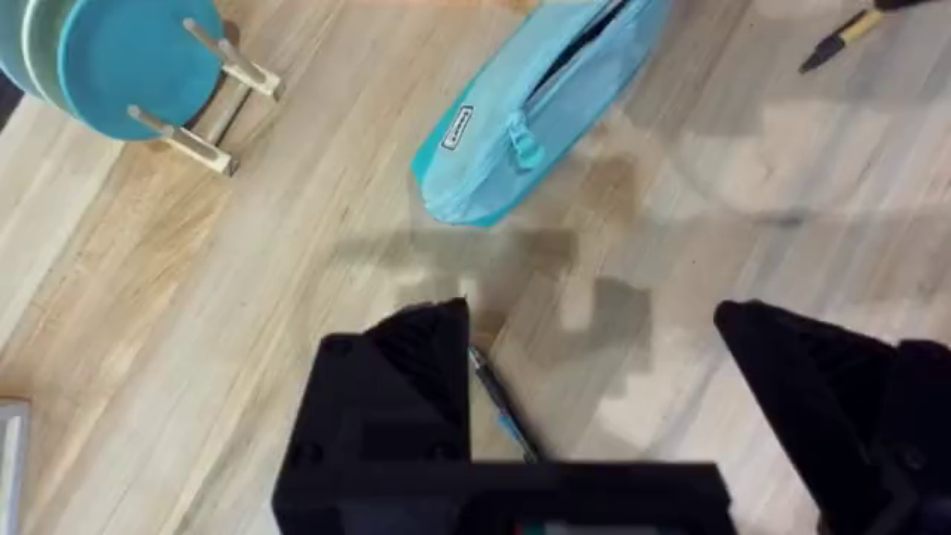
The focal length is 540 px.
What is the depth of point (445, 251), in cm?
41.0
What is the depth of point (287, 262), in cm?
40.9
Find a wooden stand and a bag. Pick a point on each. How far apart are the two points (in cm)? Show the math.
Wooden stand: pixel (259, 80), depth ≈ 39.5 cm
Bag: pixel (537, 97), depth ≈ 31.8 cm
Difference in the image plane ≈ 19.7 cm
Depth difference = 39.5 - 31.8 = 7.7 cm
Straight-line distance = √(difference in the image plane² + depth difference²) = √(19.7² + 7.7²) = 21.2 cm
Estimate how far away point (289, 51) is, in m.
0.416
